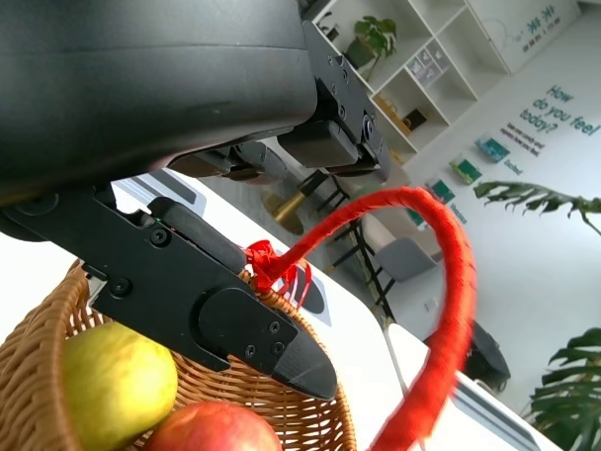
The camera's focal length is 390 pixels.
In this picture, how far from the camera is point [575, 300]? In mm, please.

2219 mm.

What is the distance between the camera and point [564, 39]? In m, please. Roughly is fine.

3.25 m.

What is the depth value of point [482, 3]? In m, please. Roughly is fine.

3.14 m.

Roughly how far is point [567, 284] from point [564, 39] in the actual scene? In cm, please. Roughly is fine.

227 cm.

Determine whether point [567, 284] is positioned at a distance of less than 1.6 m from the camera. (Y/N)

N.

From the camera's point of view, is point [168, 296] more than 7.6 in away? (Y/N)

N.

